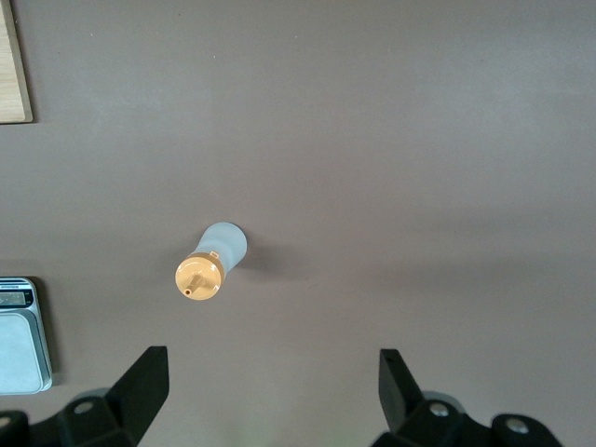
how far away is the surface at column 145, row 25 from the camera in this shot 19.8 inches.
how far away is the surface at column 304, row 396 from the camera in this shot 24.6 inches.
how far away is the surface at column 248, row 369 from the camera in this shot 24.3 inches.
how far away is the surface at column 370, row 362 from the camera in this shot 23.9 inches.
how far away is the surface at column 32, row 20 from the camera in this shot 19.9 inches.
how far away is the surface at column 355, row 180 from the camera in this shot 21.3 inches.
